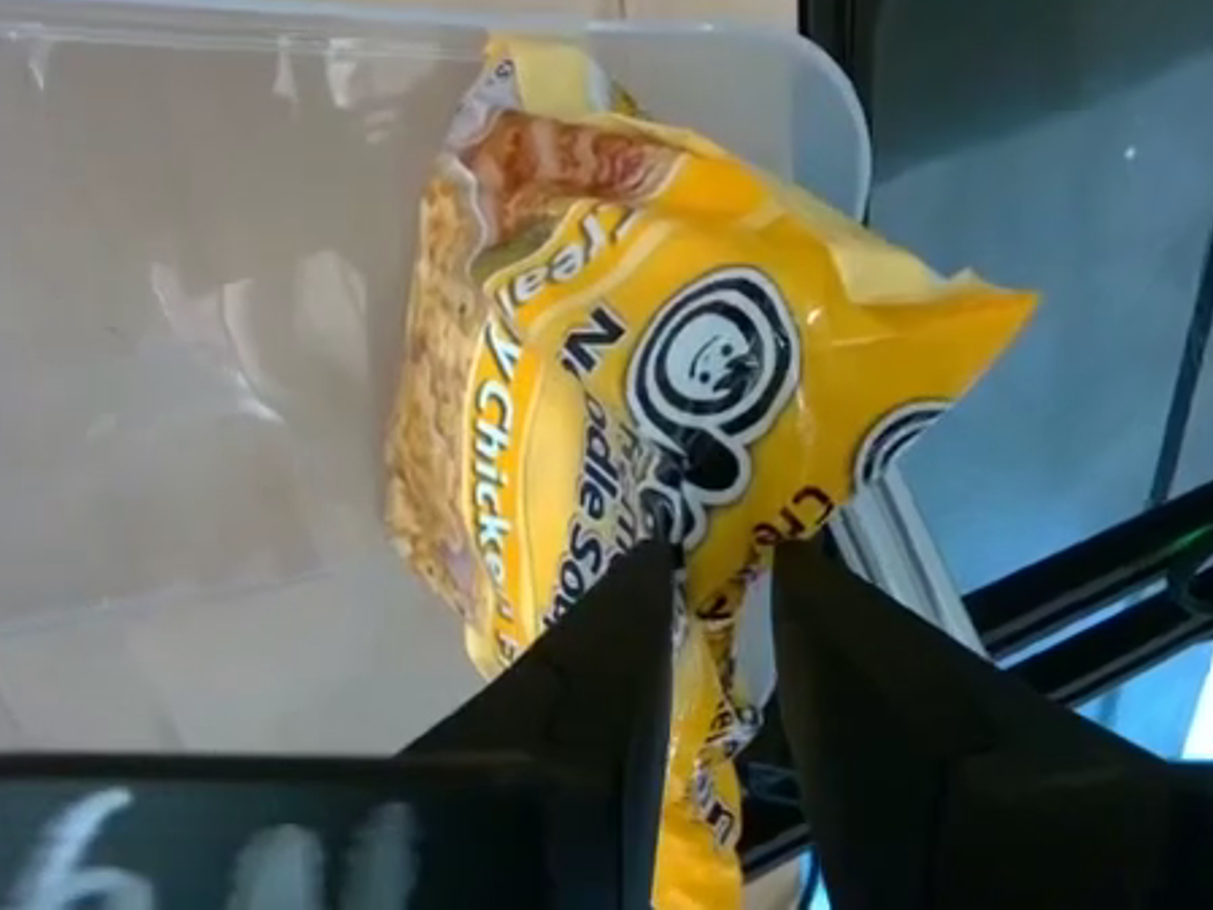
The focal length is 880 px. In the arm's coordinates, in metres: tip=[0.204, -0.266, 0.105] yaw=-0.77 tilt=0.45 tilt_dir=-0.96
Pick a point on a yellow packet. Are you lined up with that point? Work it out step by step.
Yellow packet: at (687, 352)
Going straight down, the gripper lands at: (714, 563)
Offset right in the picture ≈ 0.003 m
Offset up in the picture ≈ 0.025 m
Picture right, in the arm's axes = (cos(yaw), sin(yaw)) = (cos(-0.77), sin(-0.77)) = (0.718, -0.696)
Picture up, in the arm's axes = (-sin(yaw), cos(yaw)) = (0.696, 0.718)
Move = offset right × picture right + offset up × picture up = 0.003 × (0.718, -0.696) + 0.025 × (0.696, 0.718) = (0.020, 0.016) m
New position = tip + move = (0.204, -0.266) + (0.020, 0.016) = (0.224, -0.250) m
Distance to move = √(0.020² + 0.016²) = 0.026 m
Lined up (within 0.02 m)? 0.026 ≥ 0.02, so no
